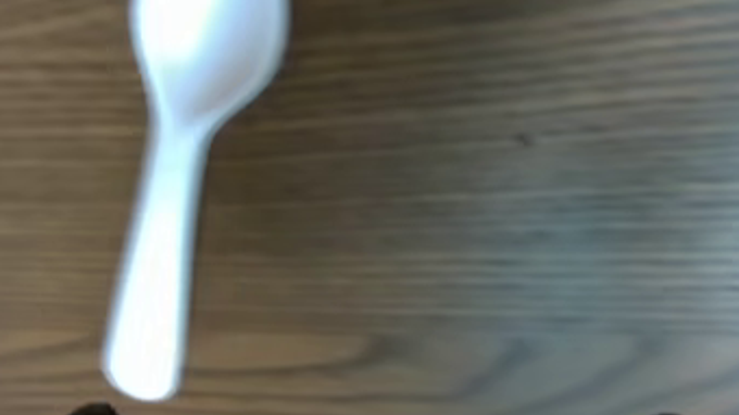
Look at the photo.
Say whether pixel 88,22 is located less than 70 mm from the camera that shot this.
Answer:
Nope.
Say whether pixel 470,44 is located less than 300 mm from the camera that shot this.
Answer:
Yep.
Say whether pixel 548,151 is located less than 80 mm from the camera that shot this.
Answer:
Nope.
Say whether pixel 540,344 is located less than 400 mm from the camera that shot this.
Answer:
Yep.
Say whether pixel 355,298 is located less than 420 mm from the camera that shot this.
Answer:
Yep.
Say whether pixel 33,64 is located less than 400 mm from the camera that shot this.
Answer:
Yep.
